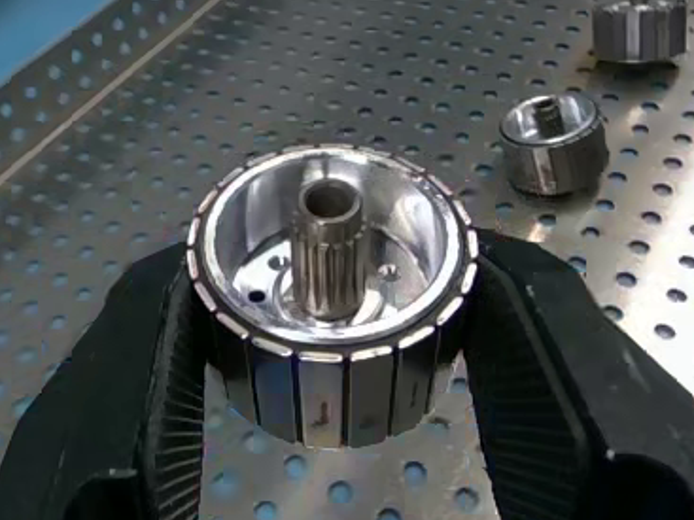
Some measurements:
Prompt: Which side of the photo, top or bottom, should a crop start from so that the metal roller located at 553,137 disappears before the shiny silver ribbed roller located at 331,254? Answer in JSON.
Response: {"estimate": "top"}

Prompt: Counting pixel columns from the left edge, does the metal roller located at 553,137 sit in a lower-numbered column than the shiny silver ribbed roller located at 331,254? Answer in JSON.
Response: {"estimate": "no"}

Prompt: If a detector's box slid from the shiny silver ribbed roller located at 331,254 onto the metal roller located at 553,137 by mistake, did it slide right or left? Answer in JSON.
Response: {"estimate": "right"}

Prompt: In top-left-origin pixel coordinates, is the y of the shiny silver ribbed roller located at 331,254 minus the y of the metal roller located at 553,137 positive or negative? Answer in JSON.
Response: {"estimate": "positive"}

